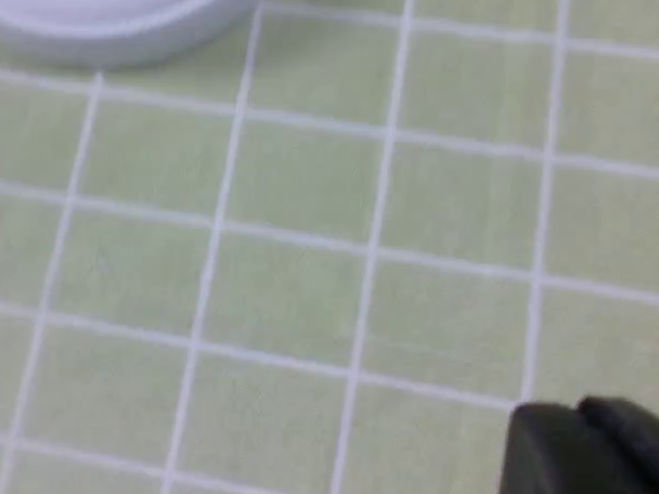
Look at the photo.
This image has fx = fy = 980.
estimated 3D distance, the point at 448,430 to the point at 357,449 = 0.03 m.
the point at 55,233 distance from the point at 439,34 = 0.14 m.
the point at 55,233 depth (from camera) = 0.30 m.
3D distance between the point at 396,193 and the point at 496,209 = 0.03 m.
distance camera to the point at 448,430 = 0.30 m.
depth reading for the point at 396,193 = 0.32 m.
the point at 439,34 z-depth = 0.33 m.
